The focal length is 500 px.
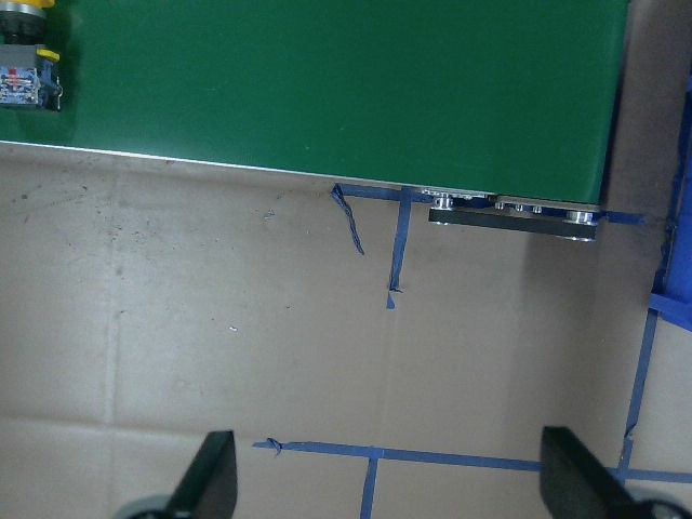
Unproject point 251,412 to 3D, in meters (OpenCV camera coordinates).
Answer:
(-0.089, 0.141, 0.463)

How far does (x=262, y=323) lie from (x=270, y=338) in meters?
0.016

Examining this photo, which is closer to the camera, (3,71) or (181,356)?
(3,71)

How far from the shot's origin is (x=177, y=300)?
17.65 inches

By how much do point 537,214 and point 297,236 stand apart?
19.9 cm

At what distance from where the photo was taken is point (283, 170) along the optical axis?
36.6cm

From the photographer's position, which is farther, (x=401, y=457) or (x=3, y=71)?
(x=401, y=457)

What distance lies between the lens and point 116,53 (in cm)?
35.5

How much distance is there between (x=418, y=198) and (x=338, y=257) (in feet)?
0.287

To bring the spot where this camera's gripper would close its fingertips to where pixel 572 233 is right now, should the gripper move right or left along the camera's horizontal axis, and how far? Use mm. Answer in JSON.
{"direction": "right", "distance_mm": 156}

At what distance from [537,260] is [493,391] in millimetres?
128

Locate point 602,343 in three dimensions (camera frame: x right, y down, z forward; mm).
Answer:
(233, 77, 460)

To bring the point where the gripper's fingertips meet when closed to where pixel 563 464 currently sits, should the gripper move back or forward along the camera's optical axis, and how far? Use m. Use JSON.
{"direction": "back", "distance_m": 0.031}

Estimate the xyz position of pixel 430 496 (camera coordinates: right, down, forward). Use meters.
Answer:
(0.078, 0.225, 0.476)

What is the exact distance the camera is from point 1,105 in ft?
1.135

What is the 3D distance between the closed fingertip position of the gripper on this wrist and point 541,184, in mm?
271

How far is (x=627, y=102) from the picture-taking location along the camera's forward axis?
0.433 meters

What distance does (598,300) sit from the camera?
45.5 centimetres

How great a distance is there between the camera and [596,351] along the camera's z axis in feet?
1.514

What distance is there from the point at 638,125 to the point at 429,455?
0.350 metres

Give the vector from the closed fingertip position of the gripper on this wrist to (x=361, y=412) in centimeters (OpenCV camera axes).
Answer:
(0.1, 8.4, 30.5)

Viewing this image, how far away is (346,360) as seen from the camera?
458 mm

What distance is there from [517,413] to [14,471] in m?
0.472

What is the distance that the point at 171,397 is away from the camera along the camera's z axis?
0.460m
